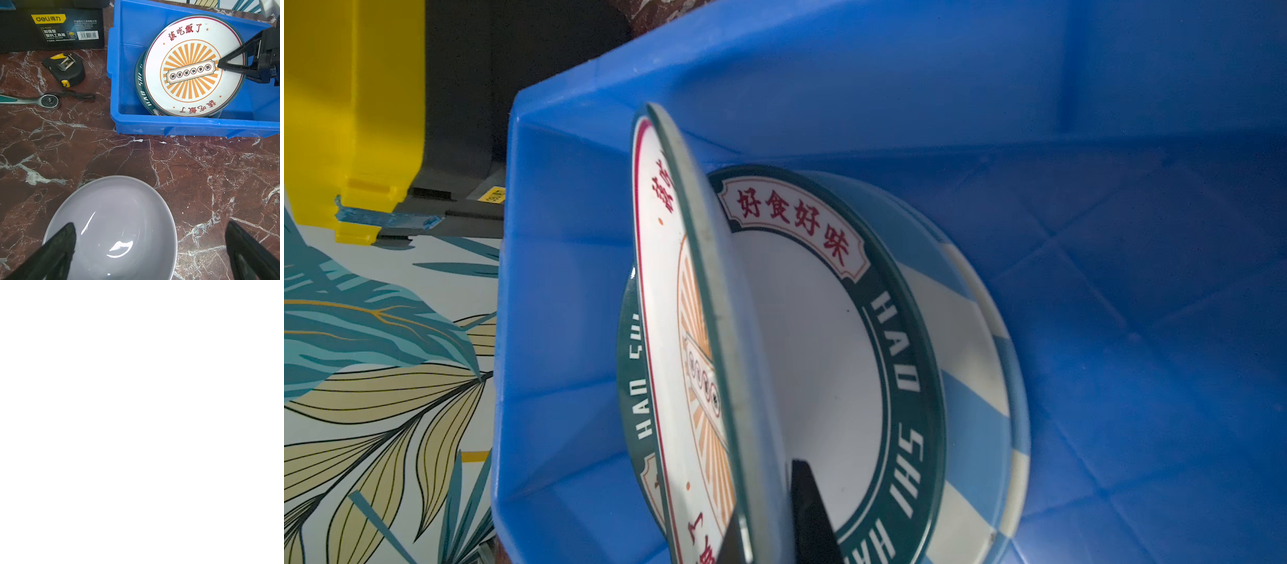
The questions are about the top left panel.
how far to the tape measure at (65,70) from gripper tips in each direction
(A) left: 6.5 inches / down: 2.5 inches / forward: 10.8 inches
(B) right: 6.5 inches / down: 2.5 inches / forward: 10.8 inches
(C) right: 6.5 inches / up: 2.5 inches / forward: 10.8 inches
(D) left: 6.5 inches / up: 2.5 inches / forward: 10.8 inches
D
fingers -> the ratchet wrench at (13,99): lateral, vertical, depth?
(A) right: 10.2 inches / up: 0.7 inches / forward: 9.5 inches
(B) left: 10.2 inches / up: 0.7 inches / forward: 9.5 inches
B
